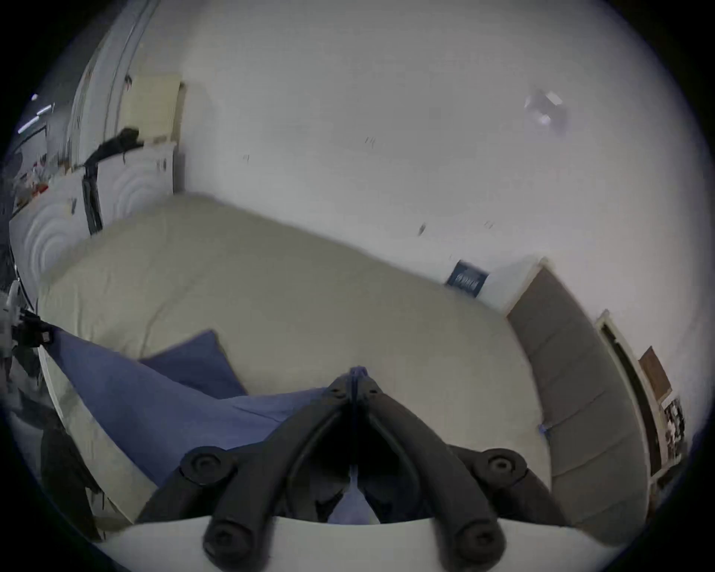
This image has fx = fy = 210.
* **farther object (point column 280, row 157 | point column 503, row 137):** point column 280, row 157
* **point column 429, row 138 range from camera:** 70.0 cm
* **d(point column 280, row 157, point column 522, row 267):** 130.9 cm
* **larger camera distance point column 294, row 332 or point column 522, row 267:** point column 522, row 267
